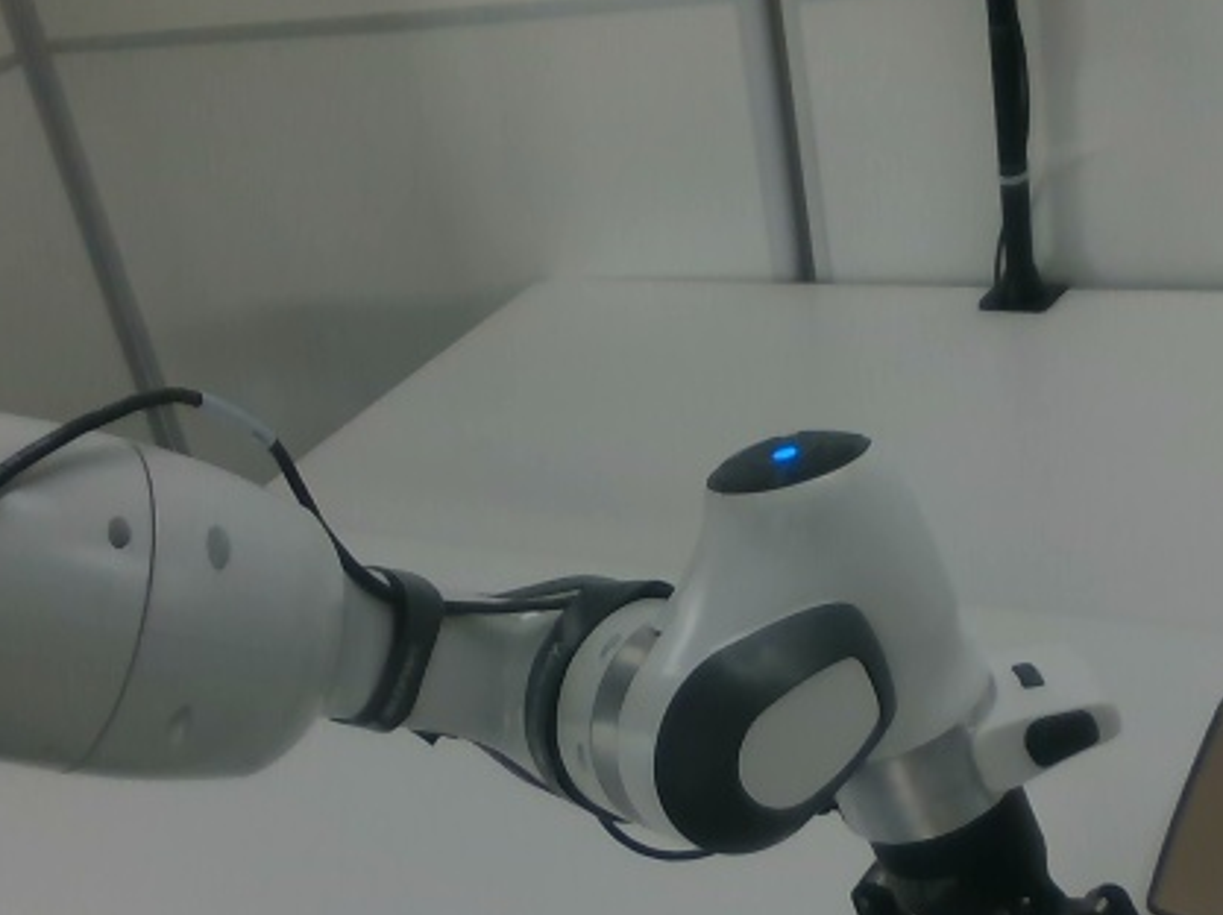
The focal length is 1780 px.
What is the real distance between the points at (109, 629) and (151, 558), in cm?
2.7
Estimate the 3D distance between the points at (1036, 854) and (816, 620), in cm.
18.5
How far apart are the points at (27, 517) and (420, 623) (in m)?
0.22
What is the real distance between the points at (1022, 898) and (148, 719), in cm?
42.0
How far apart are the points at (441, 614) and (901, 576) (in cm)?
18.8
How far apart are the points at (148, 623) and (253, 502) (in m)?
0.06
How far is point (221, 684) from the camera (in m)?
0.55
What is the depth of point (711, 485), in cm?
72.3
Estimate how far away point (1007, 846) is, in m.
0.79
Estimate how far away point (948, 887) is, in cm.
79.2
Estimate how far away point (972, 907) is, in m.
0.80
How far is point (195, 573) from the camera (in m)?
0.54
